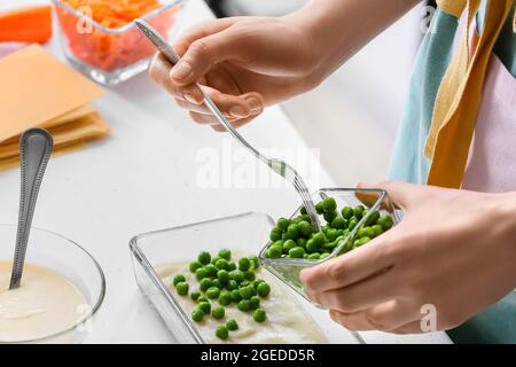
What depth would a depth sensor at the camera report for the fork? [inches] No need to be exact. 39 inches
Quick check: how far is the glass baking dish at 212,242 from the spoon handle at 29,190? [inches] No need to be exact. 6 inches
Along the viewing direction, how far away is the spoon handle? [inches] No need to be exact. 38 inches
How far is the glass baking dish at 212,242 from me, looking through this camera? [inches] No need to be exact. 41 inches
